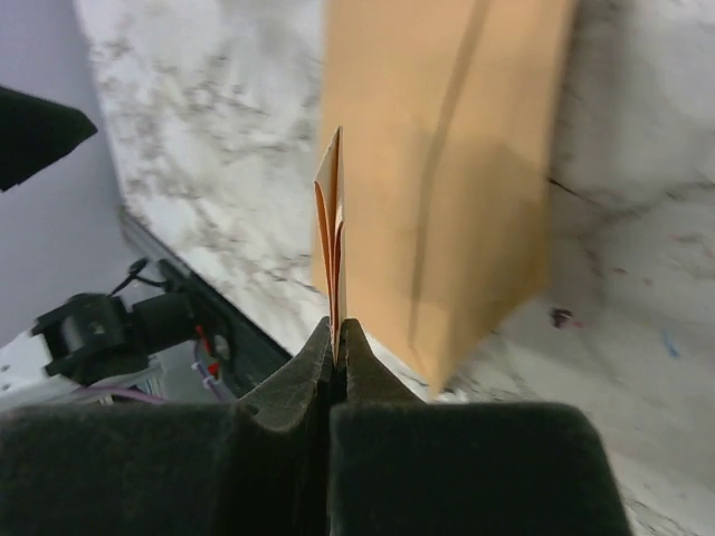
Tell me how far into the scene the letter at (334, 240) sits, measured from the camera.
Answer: 120 mm
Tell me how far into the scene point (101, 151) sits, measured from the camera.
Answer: 658 mm
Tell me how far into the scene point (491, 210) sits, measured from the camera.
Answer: 176 mm
